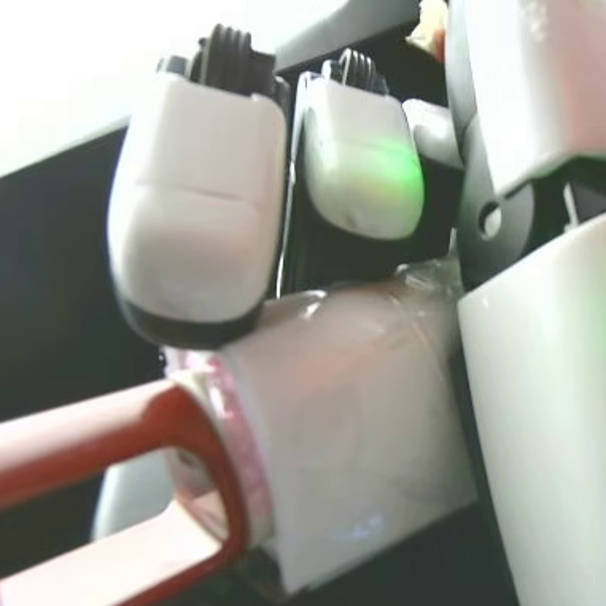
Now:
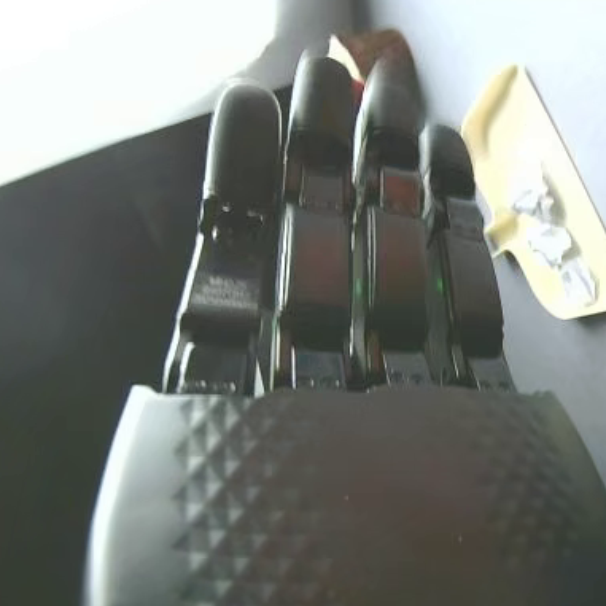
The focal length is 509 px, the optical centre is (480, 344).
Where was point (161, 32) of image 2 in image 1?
out of view
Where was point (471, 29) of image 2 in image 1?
out of view
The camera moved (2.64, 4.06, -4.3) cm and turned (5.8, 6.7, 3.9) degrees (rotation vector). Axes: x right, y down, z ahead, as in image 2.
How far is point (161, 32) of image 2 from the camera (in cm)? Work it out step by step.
Match in image 1: out of view, so can't triangulate
Estimated depth: about 40.2 cm
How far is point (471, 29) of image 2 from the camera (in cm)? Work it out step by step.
Match in image 1: out of view, so can't triangulate
Estimated depth: about 36.3 cm
